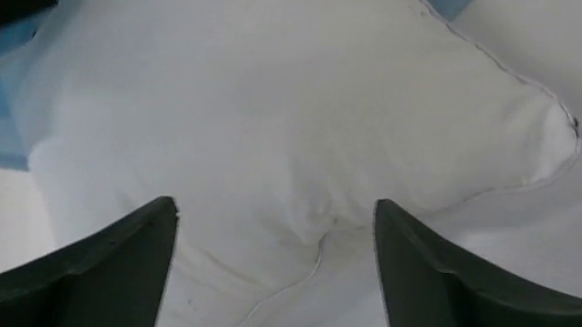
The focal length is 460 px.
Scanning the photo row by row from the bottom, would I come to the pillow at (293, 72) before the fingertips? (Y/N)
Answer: N
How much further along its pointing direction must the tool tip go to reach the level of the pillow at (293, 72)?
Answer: 0.090 m
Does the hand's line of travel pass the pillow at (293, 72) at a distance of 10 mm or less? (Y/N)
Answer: N
